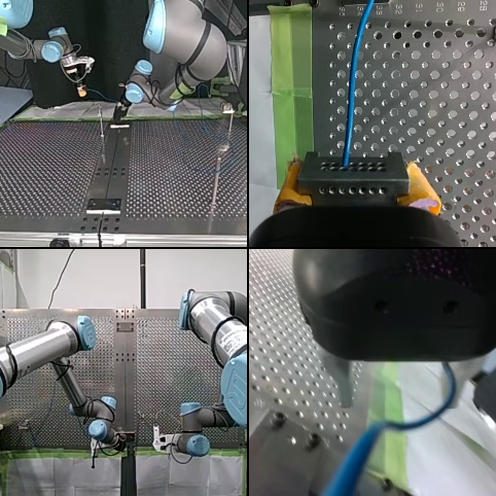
i need the depth for the perforated table seen at [458, 113]
No need to be exact.

326 millimeters

i need the depth for the point at [430, 170]
No need to be exact.

344 millimeters

i need the depth for the point at [448, 56]
No need to be exact.

320 millimeters

